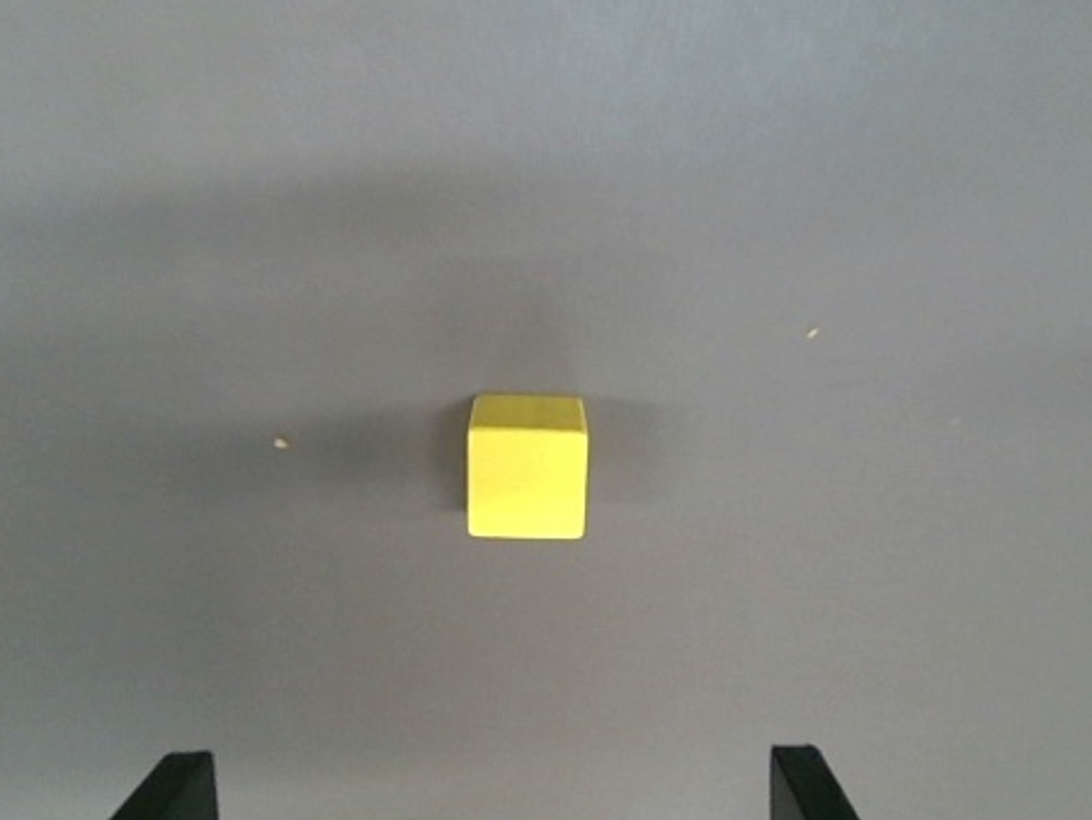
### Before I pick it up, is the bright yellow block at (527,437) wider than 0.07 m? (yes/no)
no

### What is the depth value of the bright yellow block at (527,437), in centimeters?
The depth is 38.2 cm.

